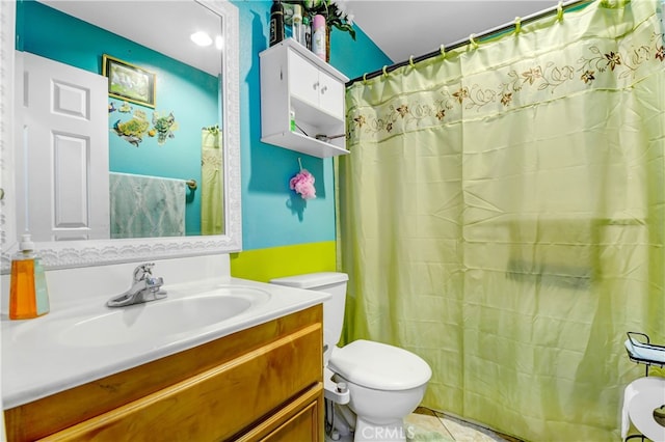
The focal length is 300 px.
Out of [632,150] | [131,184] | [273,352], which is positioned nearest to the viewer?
[273,352]

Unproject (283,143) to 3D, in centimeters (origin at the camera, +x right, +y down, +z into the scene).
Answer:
(-23, -37, 143)

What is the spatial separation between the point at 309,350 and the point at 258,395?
20cm

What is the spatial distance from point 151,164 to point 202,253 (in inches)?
14.0

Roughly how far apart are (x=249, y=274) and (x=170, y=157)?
555 mm

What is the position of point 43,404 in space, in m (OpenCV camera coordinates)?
(-0.42, 0.27, 0.44)

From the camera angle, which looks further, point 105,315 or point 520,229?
point 520,229

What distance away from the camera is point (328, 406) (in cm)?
141

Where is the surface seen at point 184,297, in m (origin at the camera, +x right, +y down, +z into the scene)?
(-0.46, 0.24, 0.94)

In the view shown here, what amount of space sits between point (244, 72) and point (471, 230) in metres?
1.28

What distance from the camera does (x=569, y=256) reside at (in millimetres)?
1284

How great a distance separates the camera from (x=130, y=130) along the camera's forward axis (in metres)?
0.97

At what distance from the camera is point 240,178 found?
127 centimetres

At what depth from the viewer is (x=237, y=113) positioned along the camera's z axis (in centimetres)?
125

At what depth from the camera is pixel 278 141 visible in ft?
4.58

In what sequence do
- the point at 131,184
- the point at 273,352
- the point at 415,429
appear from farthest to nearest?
1. the point at 415,429
2. the point at 131,184
3. the point at 273,352

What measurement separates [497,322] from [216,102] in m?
1.59

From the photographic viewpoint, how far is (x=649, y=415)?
3.20 feet

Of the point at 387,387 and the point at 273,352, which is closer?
the point at 273,352

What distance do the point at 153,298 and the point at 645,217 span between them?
1767mm

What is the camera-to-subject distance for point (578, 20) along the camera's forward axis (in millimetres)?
1251

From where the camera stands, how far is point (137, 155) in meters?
0.99

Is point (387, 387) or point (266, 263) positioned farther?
point (266, 263)
